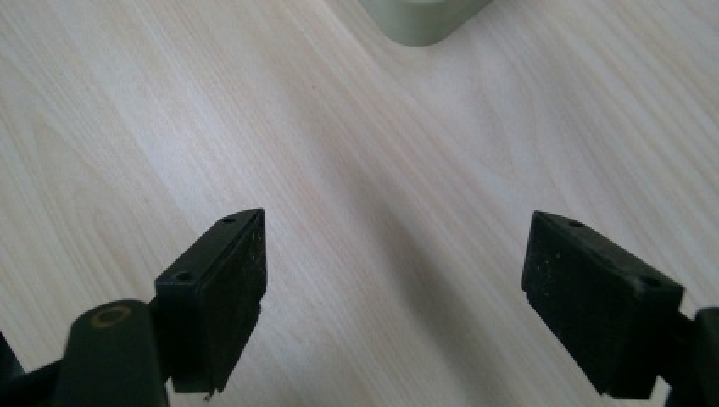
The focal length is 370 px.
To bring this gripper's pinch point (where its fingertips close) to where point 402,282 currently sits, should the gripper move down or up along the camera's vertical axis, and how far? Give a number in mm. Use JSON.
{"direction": "down", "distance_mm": 29}

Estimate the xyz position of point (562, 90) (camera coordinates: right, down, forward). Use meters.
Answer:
(0.088, -0.049, 0.159)

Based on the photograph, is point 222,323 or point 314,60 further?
point 314,60

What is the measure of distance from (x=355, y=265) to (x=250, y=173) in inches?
2.50

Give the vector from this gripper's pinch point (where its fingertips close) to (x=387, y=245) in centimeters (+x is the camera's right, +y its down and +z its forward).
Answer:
(0.4, 1.2, 5.2)

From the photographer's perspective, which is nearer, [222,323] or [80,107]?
[222,323]

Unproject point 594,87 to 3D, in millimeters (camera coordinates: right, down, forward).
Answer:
(102, -50, 158)

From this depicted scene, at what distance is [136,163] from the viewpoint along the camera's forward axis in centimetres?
17.3

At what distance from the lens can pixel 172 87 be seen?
0.562ft

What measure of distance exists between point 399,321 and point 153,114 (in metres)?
0.149

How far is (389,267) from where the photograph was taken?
16.4cm

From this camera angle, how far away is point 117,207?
0.173 meters

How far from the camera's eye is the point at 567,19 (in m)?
0.159

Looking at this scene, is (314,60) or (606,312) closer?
(606,312)

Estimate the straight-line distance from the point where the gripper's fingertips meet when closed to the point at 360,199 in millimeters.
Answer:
54

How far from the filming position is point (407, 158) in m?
0.164

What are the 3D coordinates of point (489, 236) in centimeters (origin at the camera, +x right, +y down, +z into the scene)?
(5.7, 1.5, 16.1)

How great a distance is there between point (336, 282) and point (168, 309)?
0.347 feet

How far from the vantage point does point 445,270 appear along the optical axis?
0.163m

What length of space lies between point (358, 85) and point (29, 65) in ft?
0.522

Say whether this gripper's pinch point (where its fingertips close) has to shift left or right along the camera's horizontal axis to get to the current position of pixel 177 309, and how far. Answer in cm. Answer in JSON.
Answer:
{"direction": "left", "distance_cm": 4.1}

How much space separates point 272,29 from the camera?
0.168 metres

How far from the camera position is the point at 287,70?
0.550 feet

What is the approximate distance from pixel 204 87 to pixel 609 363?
0.177 m

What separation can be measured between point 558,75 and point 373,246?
0.110 m
